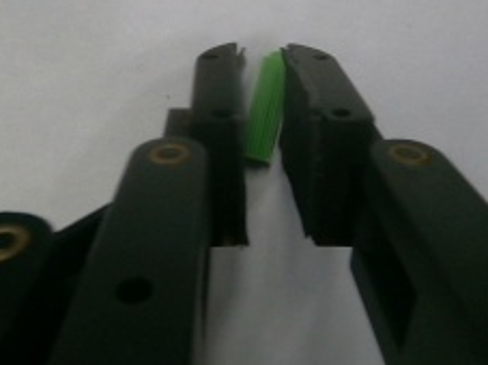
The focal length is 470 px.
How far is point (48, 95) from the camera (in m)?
0.107
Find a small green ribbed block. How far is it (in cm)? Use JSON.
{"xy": [263, 121], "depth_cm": 10.0}
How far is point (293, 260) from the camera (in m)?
0.107
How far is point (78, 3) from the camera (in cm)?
10.9
